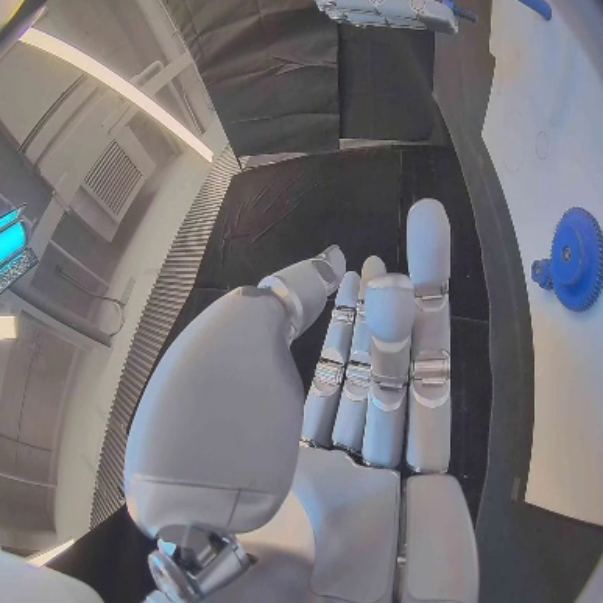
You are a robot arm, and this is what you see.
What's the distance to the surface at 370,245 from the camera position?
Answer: around 0.849 meters
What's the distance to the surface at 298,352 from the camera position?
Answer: around 0.709 meters
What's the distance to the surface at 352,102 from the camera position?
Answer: around 0.885 meters
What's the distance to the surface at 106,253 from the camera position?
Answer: around 1.443 meters
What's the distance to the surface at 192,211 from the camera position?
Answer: around 1.532 meters
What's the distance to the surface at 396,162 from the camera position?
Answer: around 0.969 meters
